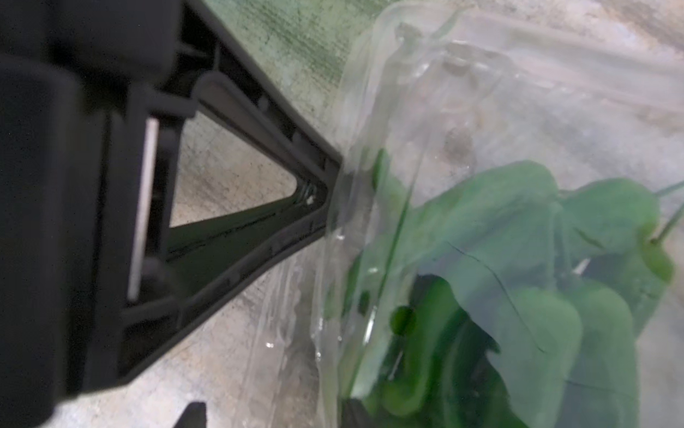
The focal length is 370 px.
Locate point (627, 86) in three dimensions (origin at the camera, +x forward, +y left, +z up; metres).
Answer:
(0.205, -0.132, 0.056)

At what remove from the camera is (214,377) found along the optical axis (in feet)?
0.457

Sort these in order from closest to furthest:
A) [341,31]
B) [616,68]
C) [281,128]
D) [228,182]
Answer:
[281,128]
[228,182]
[341,31]
[616,68]

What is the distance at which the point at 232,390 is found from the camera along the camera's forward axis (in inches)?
5.51

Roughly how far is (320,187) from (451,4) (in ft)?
0.446

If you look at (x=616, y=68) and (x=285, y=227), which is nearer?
(x=285, y=227)

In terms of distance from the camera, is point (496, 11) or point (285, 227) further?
point (496, 11)

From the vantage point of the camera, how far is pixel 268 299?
0.150 m

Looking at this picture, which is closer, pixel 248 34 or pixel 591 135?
pixel 248 34

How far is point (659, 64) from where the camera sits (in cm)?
21.1

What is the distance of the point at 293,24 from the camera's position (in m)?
0.174

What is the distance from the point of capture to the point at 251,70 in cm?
6.7

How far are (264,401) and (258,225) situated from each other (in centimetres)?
8.2

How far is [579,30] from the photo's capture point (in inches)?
8.12

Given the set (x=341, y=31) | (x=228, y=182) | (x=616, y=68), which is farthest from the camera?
(x=616, y=68)

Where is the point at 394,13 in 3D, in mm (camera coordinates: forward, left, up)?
(185, -23, 90)

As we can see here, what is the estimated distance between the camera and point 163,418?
132 millimetres

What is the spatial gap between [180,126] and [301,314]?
109 millimetres

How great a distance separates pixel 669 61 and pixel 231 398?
25.2 centimetres

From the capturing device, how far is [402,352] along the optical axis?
0.396ft

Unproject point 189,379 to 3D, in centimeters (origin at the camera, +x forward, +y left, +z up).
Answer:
(13.7, 6.2, -6.2)

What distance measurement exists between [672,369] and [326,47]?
0.197 m

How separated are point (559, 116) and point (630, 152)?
3.5cm
